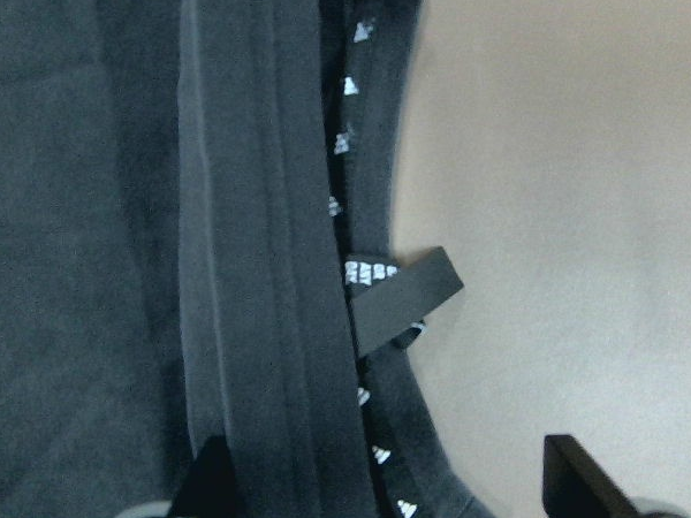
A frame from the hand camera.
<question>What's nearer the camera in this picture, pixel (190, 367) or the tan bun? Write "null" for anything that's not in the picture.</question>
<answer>null</answer>
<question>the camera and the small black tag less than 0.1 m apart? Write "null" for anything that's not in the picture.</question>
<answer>no</answer>
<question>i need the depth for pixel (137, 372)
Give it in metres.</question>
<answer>0.179</answer>
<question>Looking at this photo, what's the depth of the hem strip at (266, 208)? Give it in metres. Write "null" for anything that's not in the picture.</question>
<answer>0.151</answer>
